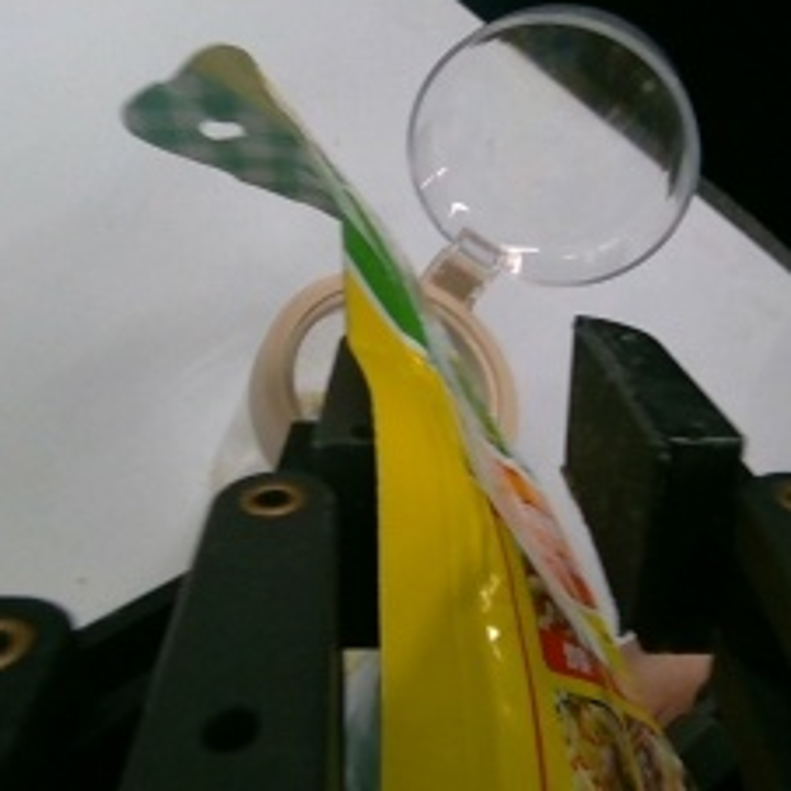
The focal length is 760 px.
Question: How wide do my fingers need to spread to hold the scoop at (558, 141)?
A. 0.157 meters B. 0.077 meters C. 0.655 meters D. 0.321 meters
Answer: B.

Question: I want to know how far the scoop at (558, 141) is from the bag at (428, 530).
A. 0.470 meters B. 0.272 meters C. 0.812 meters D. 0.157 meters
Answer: D.

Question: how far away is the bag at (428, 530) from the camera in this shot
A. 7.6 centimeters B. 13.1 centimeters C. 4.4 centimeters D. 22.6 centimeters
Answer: A.

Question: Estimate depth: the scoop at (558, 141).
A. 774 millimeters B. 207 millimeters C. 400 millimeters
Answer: B.

